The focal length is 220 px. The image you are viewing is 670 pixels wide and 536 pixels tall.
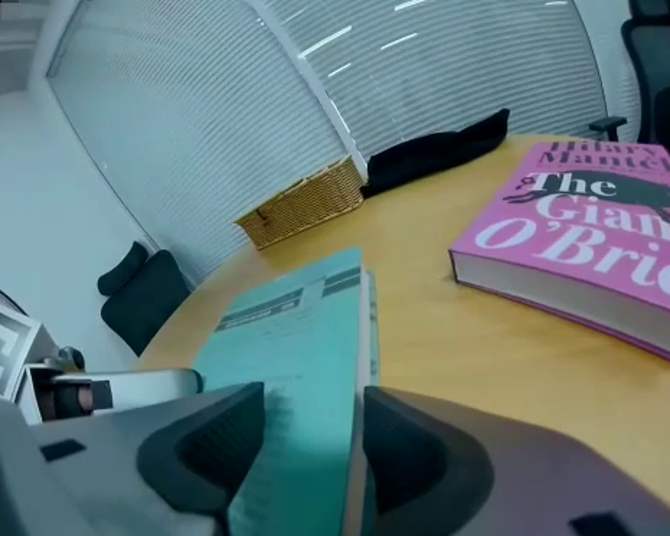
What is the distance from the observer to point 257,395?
0.084 metres

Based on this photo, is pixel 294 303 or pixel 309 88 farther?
pixel 309 88

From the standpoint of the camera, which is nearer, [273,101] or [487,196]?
[487,196]

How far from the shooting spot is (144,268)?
0.853 m

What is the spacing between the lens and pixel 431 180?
0.334m

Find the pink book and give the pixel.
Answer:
(591, 247)

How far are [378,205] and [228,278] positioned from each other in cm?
36.6

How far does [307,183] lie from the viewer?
394mm

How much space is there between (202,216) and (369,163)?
73.2 cm

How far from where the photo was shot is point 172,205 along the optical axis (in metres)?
0.809

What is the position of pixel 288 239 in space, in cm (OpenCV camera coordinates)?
(-10.0, -6.2, 46.6)

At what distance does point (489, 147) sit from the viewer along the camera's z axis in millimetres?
321

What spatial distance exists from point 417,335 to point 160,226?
46.84 inches

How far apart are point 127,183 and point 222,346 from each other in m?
1.153

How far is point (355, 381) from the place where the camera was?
11.0 cm

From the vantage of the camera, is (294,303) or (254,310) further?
(254,310)

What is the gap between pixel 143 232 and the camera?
0.895 m

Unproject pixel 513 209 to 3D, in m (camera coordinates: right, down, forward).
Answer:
(0.129, -0.043, 0.133)
